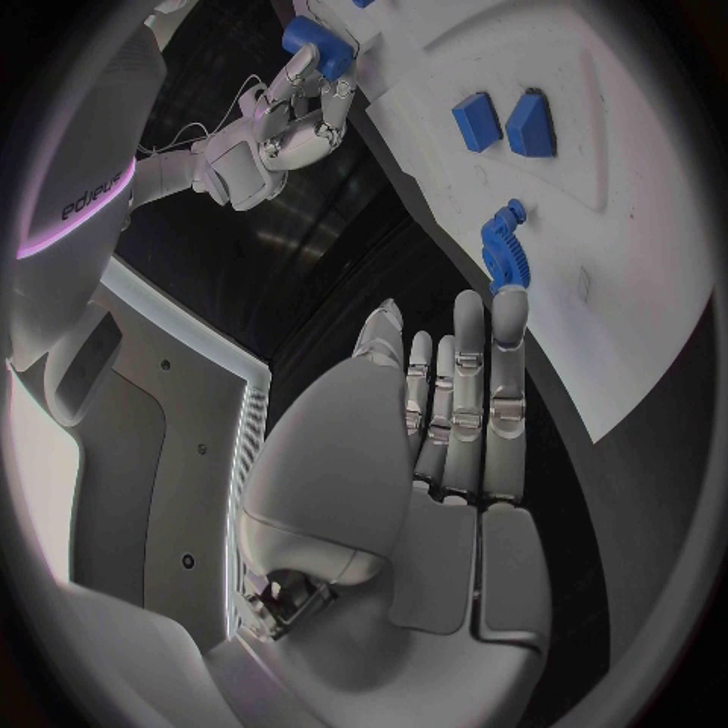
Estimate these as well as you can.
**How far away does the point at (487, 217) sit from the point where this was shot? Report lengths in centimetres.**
The distance from the camera to the point at (487, 217) is 15.1 cm.

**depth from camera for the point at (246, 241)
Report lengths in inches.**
From the viewpoint of this photo, the point at (246, 241) is 40.2 in away.

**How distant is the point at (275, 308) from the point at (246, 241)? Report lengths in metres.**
The distance of the point at (246, 241) from the point at (275, 308) is about 0.436 m.

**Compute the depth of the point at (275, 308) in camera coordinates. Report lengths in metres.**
Measured from the camera, the point at (275, 308) is 1.362 m away.

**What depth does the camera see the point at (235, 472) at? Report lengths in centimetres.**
Looking through the camera, the point at (235, 472) is about 113.8 cm away.

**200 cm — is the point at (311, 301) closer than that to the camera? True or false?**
True

